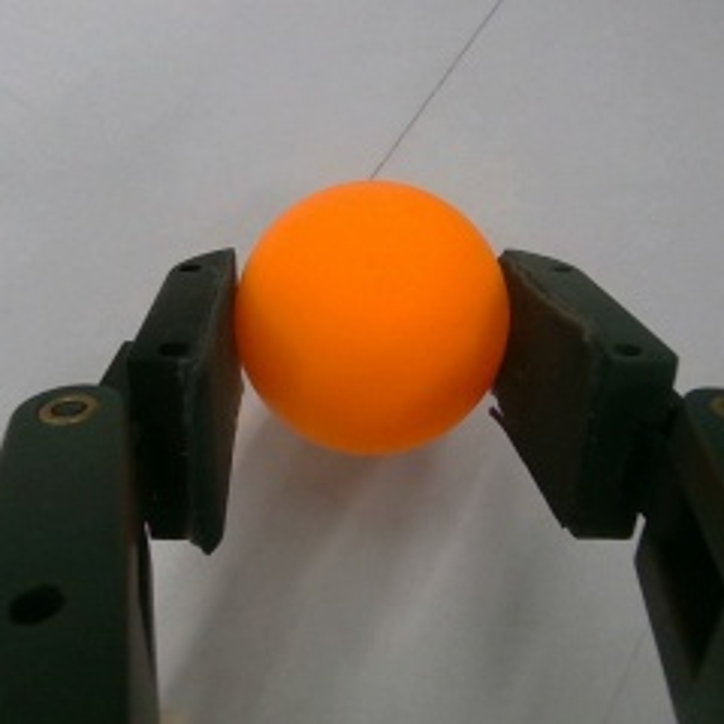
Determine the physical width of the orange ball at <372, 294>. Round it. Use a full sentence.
The orange ball at <372, 294> is roughly 4cm across.
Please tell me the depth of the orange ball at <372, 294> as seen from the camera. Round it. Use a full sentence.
The orange ball at <372, 294> appears at a camera distance of 9cm.
